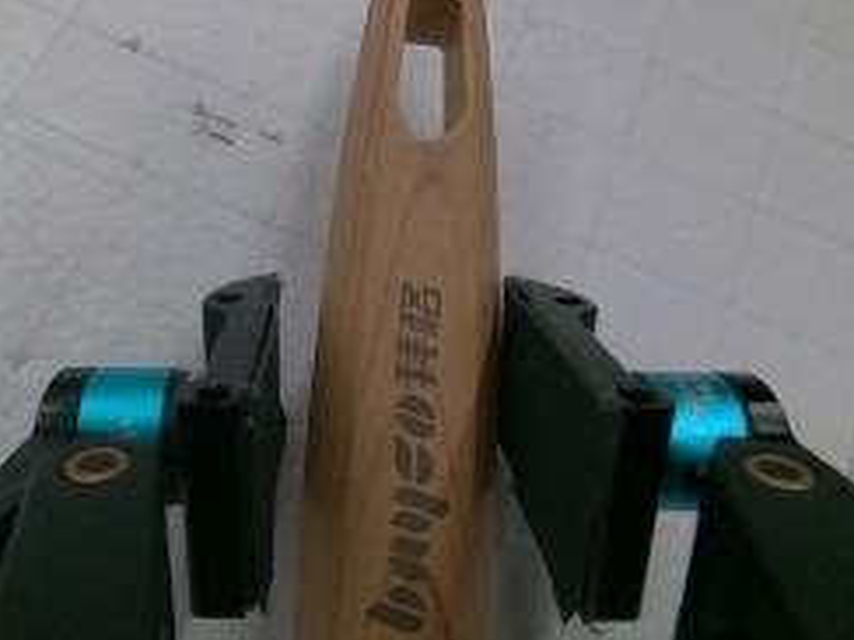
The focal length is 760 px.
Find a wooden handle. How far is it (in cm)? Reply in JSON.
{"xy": [397, 484], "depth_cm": 8.6}
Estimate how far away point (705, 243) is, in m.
0.125
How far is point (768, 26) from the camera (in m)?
0.142
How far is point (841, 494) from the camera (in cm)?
6.4
